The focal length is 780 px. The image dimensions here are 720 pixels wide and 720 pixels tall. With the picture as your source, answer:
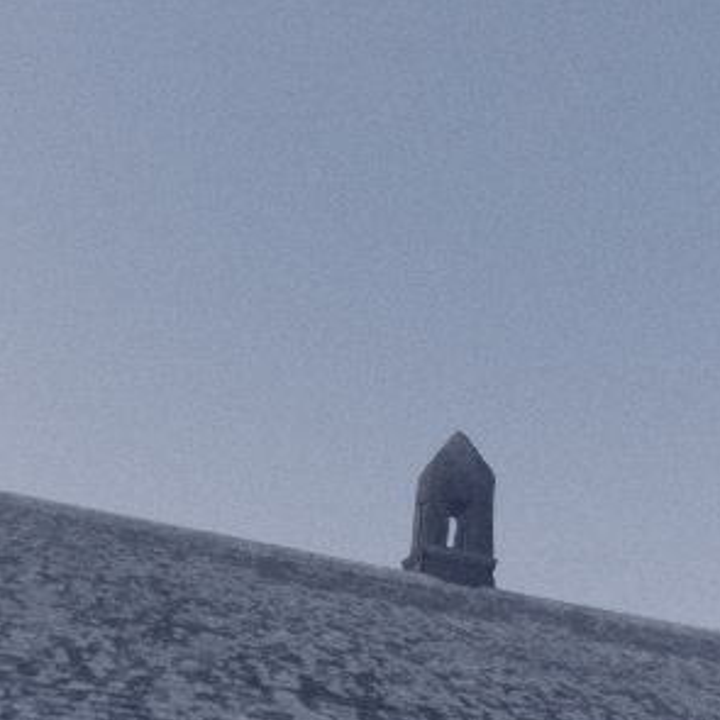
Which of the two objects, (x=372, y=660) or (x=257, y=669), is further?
(x=372, y=660)

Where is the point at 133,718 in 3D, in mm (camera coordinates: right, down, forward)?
(-3031, 4916, 10182)

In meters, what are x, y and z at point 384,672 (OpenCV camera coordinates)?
(0.44, 5.53, 13.02)

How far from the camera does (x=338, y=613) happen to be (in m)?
14.8

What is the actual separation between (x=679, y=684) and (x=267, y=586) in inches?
346

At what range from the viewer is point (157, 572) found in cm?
1458

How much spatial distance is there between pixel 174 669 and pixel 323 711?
7.65 feet

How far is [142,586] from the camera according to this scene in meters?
13.9

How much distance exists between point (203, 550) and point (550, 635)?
770cm

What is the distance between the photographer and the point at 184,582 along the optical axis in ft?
47.5

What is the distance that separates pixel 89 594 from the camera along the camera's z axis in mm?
13096

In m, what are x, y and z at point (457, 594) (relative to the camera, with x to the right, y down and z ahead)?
(2.21, 5.42, 16.98)

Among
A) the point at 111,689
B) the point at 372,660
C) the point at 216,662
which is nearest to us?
the point at 111,689

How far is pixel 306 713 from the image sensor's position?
11.2 m

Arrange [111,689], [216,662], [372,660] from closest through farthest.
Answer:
[111,689] → [216,662] → [372,660]

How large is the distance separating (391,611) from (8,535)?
7.49 m

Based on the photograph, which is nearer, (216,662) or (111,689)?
(111,689)

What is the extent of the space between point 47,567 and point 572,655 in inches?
412

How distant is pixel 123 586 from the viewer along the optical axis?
13.7 metres

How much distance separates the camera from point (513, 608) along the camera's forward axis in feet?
55.9

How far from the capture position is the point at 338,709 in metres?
11.6

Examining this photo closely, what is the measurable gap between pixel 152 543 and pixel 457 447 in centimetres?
782
